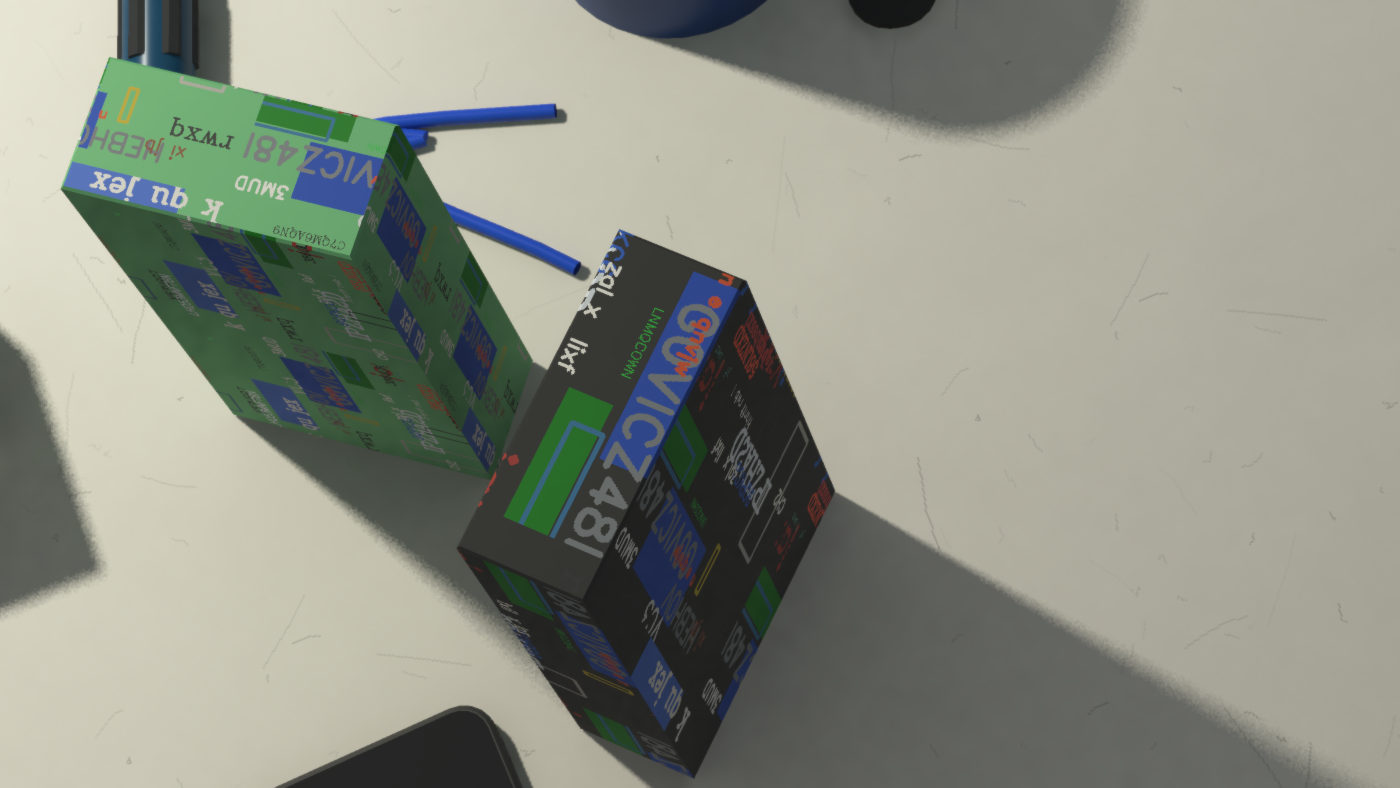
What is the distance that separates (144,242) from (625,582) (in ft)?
0.528

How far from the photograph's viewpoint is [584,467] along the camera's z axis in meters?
1.164

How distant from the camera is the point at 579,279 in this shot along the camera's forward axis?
4.485ft

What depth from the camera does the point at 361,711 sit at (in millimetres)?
1333

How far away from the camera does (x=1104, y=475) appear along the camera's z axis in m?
1.322

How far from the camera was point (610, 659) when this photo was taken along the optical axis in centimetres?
120.4

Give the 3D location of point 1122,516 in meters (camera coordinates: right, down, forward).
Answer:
(0.118, 0.034, 1.317)

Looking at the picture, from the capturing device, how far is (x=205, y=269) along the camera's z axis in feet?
4.047

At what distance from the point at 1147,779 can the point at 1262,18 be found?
229mm

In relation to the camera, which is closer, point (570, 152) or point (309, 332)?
point (309, 332)

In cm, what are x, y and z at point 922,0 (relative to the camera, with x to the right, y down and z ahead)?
(6.5, -11.5, 137.6)

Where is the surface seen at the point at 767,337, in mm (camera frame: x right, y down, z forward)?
(17, -15, 1211)

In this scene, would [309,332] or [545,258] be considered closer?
[309,332]

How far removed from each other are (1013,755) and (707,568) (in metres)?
0.116

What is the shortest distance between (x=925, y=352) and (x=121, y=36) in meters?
0.261

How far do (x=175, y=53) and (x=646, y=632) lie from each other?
27.8 cm

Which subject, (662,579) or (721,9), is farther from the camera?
(721,9)

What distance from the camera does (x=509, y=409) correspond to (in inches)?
53.11

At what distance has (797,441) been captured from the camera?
4.184 ft

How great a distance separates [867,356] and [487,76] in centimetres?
14.7

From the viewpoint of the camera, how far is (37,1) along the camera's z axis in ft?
4.677
